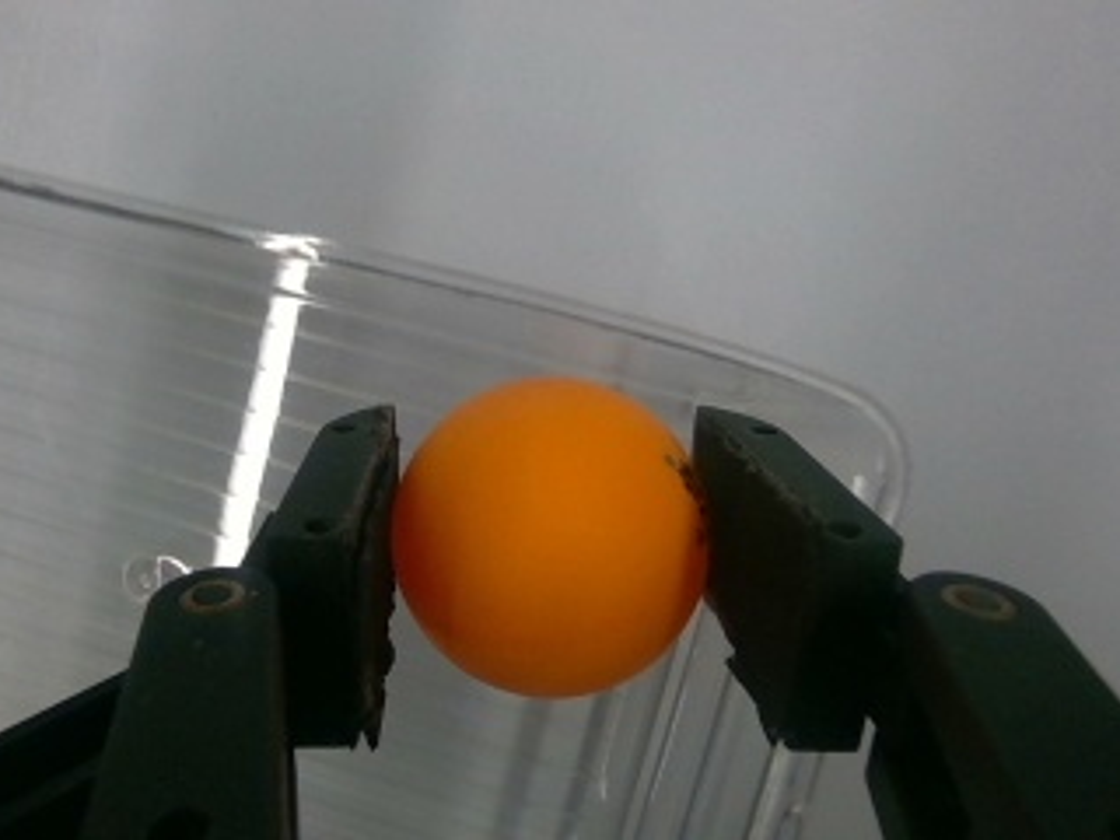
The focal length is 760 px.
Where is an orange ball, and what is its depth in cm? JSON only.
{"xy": [547, 530], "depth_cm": 7.3}
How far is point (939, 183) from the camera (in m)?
0.167
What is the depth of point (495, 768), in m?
0.183
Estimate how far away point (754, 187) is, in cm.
17.1
